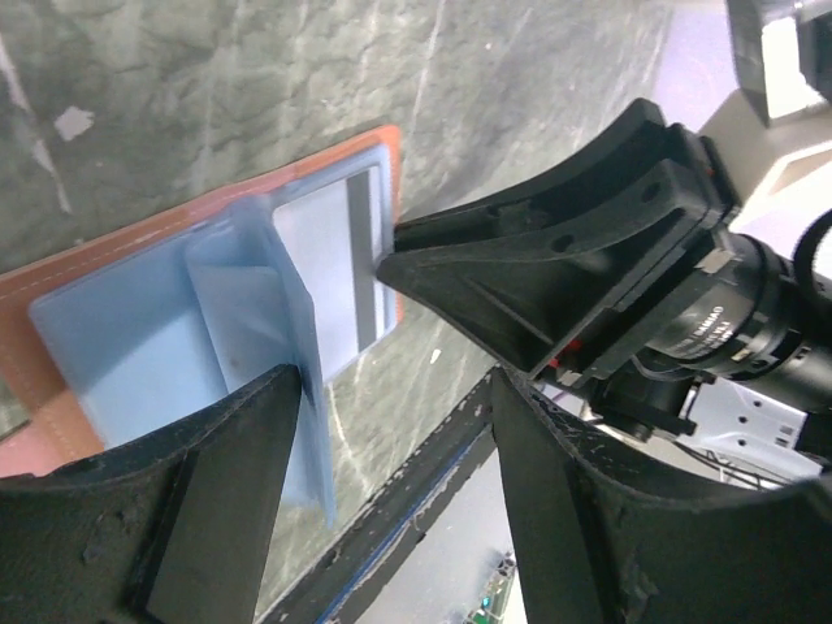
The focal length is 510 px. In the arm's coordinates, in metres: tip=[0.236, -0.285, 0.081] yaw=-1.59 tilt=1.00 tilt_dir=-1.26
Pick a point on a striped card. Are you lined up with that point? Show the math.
Striped card: pixel (325, 260)
Spot straight below the gripper: (248, 301)
Gap right in the image ≈ 0.029 m
Gap up in the image ≈ 0.009 m
Image right, in the arm's axes = (cos(yaw), sin(yaw)) = (cos(-1.59), sin(-1.59)) = (-0.019, -1.000)
Image up, in the arm's axes = (-sin(yaw), cos(yaw)) = (1.000, -0.019)
Move = gap right * image right + gap up * image up = 0.029 * (-0.019, -1.000) + 0.009 * (1.000, -0.019) = (0.008, -0.029) m
Target = tip + move = (0.236, -0.285) + (0.008, -0.029) = (0.244, -0.314) m
Length of the move = sqrt(0.008^2 + (-0.029)^2) = 0.030 m
Lined up (within 0.02 m)? 0.030 >= 0.02, so no
